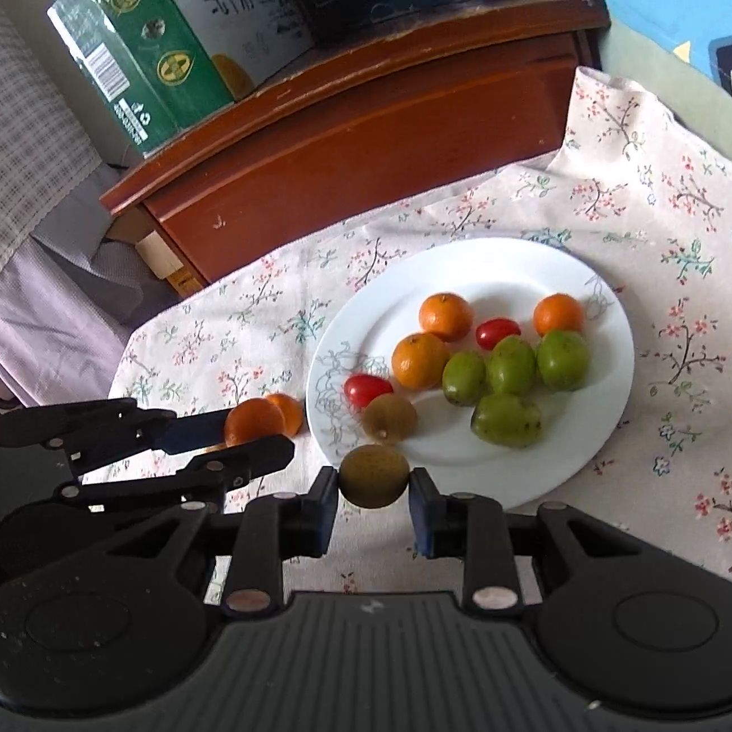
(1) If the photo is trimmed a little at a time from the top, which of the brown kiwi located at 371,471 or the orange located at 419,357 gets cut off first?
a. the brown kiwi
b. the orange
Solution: b.
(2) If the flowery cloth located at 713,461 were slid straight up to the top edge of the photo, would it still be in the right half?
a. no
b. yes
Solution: b.
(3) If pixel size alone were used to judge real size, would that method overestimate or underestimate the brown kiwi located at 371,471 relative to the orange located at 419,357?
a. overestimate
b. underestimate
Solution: a.
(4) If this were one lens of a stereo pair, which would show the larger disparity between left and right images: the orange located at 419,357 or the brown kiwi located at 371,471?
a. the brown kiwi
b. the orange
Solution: a.
